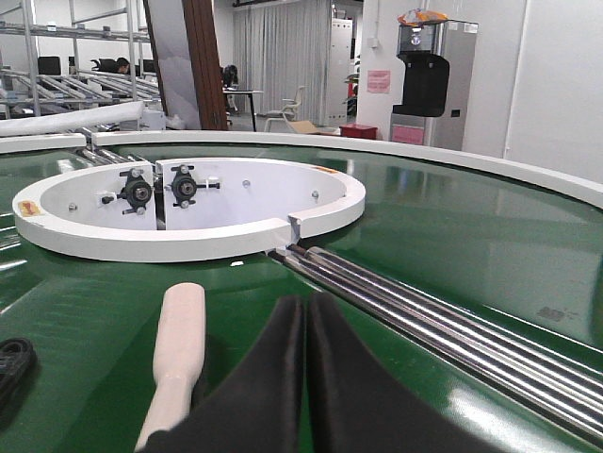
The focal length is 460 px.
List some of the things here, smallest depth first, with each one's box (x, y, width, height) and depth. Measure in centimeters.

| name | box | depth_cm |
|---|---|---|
| beige plastic handle | [135, 283, 70, 168] | 34.8 |
| black plastic object | [0, 338, 36, 73] | 40.0 |
| metal rod | [275, 248, 328, 197] | 41.0 |
| black valve | [117, 168, 36, 46] | 104.6 |

